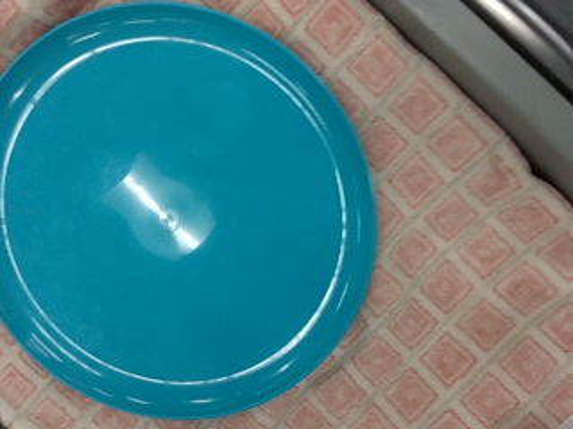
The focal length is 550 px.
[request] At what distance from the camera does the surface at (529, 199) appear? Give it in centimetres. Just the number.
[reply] 22.0
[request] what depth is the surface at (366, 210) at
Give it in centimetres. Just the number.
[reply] 22.4
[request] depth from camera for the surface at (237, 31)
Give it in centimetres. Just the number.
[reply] 22.0
